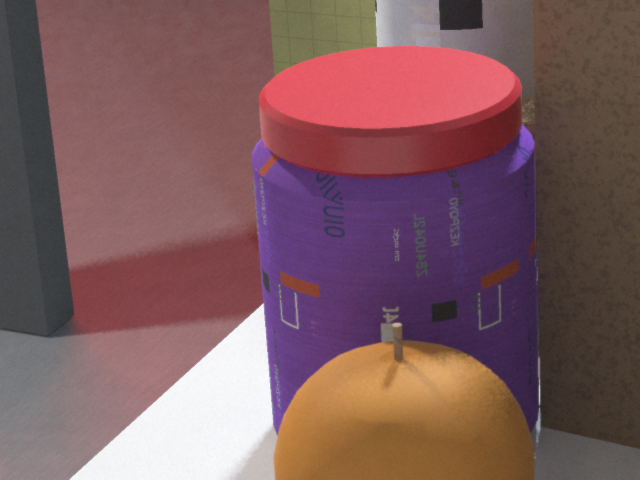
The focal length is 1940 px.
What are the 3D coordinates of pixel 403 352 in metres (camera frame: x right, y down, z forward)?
(0.023, 0.030, 0.524)

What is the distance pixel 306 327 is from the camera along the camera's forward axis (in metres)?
0.57

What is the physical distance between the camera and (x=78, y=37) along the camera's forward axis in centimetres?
369.1

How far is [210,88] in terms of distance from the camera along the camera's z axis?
11.045 feet

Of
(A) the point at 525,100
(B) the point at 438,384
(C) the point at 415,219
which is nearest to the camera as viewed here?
(B) the point at 438,384

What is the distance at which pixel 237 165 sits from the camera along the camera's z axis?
3017mm

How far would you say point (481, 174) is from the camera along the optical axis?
0.55 m

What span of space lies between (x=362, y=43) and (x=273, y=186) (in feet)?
5.98

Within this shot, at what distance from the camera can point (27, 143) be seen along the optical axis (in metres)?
2.39

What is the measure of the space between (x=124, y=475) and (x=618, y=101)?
0.628 ft

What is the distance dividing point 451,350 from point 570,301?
7.5 cm

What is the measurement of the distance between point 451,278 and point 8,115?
1875 mm

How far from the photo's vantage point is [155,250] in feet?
8.96

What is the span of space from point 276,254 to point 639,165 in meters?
0.11

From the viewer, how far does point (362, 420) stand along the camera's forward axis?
50.5cm

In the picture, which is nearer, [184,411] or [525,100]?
[184,411]

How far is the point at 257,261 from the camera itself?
267.4 cm

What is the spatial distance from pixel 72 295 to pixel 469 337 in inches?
81.73

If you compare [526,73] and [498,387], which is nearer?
[498,387]

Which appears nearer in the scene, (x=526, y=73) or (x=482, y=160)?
(x=482, y=160)

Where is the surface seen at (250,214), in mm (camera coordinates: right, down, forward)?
(-102, -37, 2831)

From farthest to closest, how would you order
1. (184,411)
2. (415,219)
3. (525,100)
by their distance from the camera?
(525,100)
(184,411)
(415,219)

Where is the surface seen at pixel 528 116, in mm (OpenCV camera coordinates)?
(75, -44, 695)
